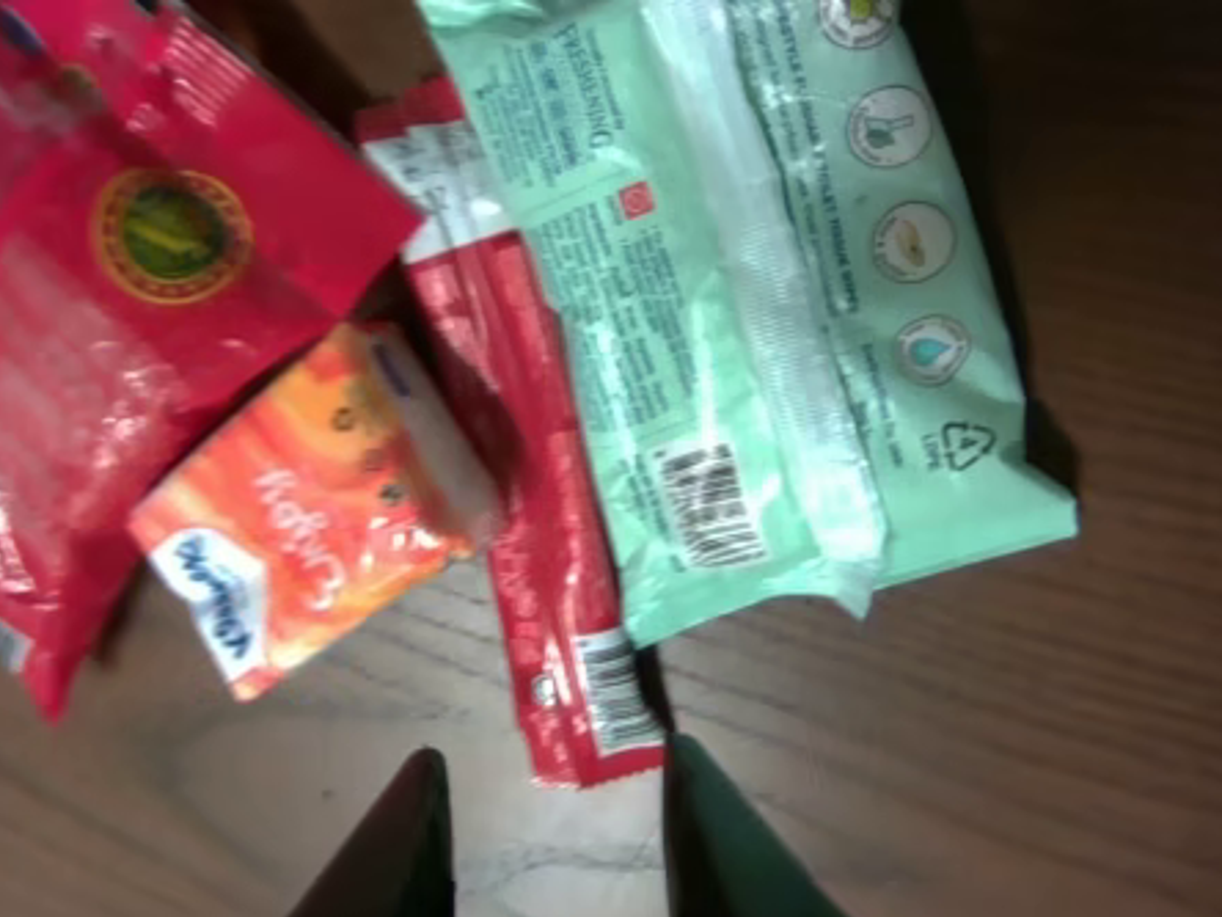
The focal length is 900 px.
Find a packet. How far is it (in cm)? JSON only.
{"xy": [326, 505], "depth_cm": 17.2}
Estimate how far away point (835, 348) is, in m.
0.150
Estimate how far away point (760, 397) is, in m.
0.158
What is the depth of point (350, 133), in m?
0.185
